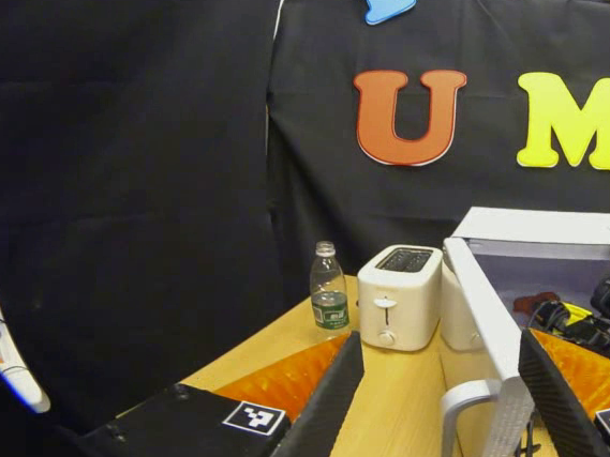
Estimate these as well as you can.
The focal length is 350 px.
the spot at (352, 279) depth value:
0.867 m.
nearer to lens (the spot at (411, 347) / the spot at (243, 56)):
The spot at (411, 347).
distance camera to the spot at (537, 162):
0.681 m.
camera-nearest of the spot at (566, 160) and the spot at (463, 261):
The spot at (463, 261).
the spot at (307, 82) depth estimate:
0.907 m.
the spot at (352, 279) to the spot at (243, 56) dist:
0.740 m.
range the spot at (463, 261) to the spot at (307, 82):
0.766 m.
